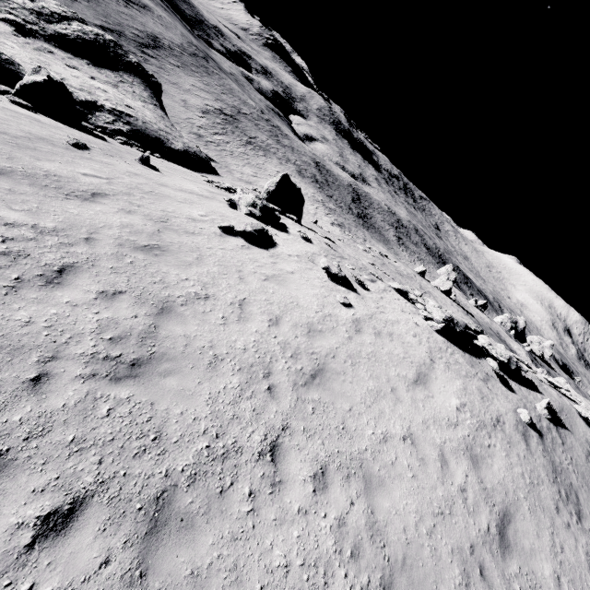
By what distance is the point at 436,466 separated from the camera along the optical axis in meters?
7.64

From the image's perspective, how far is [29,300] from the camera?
5.42 meters

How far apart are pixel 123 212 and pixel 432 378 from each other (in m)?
11.6

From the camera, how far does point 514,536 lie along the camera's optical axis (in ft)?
23.8

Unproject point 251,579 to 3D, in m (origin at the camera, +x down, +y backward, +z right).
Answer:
(4.09, -4.25, -0.63)

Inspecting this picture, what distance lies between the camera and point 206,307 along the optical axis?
786 cm

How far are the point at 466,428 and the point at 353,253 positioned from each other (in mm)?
17491

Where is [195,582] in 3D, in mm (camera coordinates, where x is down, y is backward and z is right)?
(3808, -3912, -1314)

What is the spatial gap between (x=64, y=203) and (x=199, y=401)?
6882 mm

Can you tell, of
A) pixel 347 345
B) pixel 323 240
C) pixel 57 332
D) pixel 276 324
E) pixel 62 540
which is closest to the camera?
pixel 62 540

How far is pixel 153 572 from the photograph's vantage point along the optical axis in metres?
3.75

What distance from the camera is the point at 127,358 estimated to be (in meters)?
5.61

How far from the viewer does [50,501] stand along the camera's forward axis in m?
3.70

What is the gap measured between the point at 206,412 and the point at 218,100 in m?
70.9

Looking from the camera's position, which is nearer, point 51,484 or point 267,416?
point 51,484

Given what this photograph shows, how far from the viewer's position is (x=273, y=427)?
20.2ft

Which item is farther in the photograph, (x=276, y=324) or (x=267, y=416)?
(x=276, y=324)

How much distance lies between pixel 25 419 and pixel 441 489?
8.49m

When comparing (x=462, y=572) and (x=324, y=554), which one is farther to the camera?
(x=462, y=572)

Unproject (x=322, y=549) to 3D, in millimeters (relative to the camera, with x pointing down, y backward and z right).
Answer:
(4283, -4957, 457)

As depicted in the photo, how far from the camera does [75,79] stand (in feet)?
72.9

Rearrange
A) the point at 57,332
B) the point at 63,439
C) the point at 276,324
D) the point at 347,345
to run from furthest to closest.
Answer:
the point at 347,345 → the point at 276,324 → the point at 57,332 → the point at 63,439

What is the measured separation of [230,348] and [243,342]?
0.44 meters
